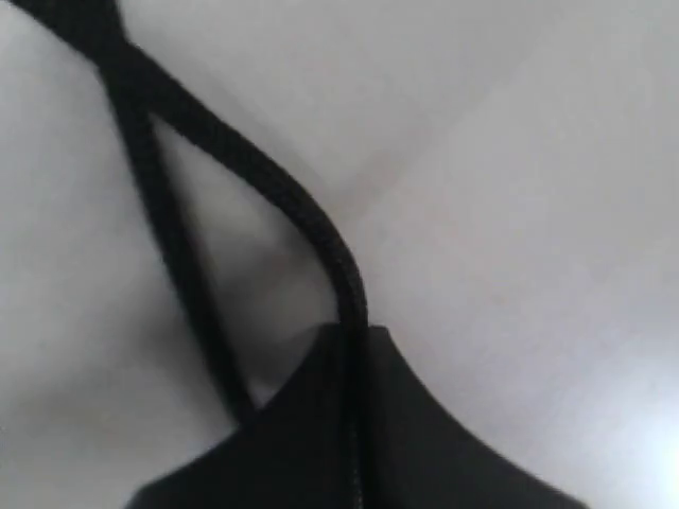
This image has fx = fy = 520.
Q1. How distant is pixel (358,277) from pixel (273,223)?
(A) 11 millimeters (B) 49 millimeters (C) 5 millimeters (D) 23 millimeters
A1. (D) 23 millimeters

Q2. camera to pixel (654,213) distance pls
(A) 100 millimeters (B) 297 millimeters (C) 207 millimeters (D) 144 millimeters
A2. (D) 144 millimeters

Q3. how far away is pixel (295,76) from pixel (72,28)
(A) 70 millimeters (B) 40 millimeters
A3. (B) 40 millimeters

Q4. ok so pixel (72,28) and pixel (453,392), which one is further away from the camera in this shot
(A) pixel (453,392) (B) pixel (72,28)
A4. (A) pixel (453,392)

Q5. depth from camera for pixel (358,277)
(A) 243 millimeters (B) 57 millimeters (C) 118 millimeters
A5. (C) 118 millimeters

